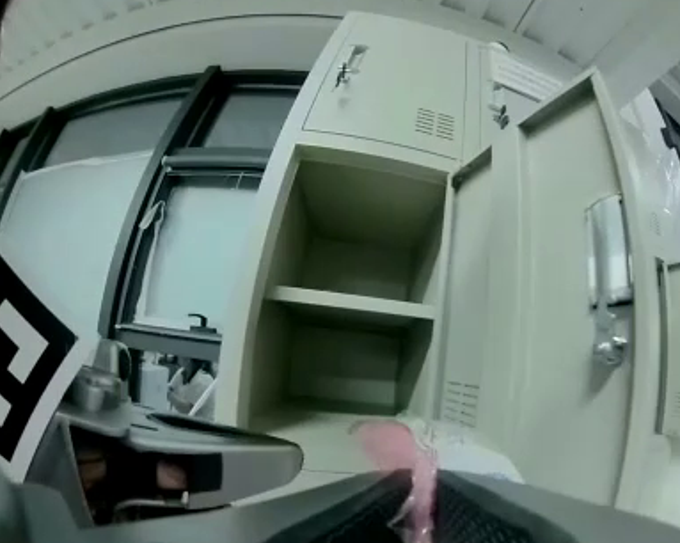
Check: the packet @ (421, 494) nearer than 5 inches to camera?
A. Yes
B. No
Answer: A.
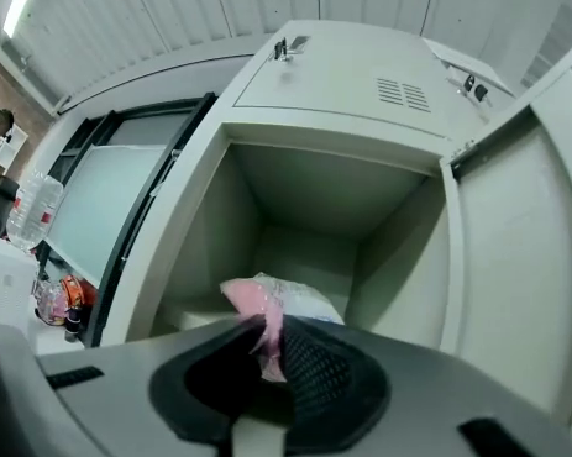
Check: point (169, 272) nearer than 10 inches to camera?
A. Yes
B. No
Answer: A.
